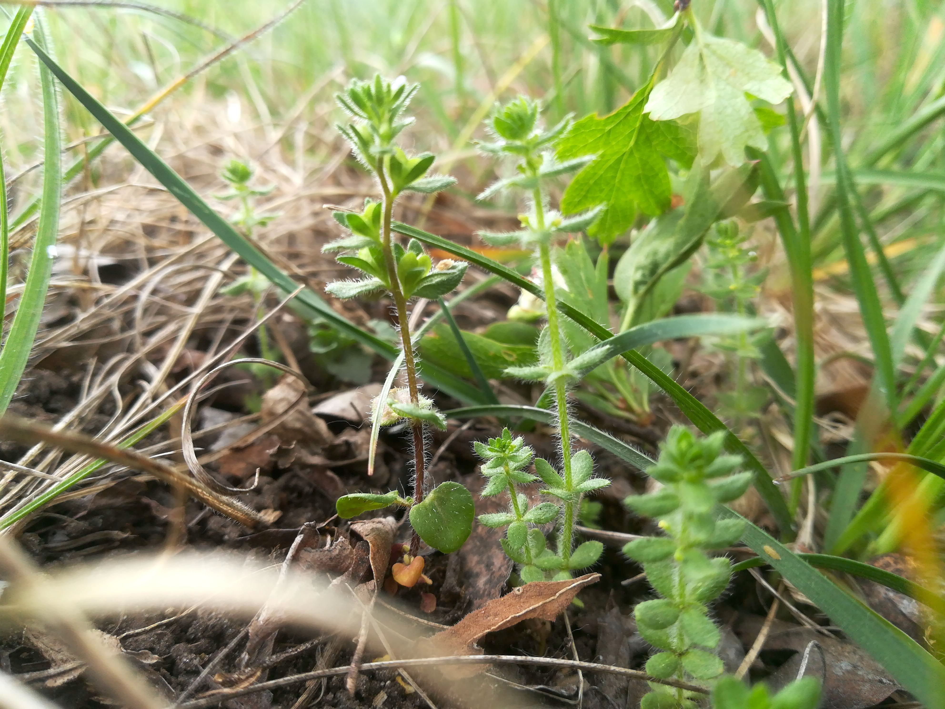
**Give your best guess for how wide the maple-shaped leaf at [624, 164] is. Tell me briefly.**
About 2.6 cm.

**Tell me the actual length of the tiny seedling at [399, 284]. Tell me briefly.**
It's about 6.3 cm long.

**Which is at less depth: the dried plant debris at [504, 617] or the maple-shaped leaf at [624, 164]? Tell me briefly.**
The dried plant debris.

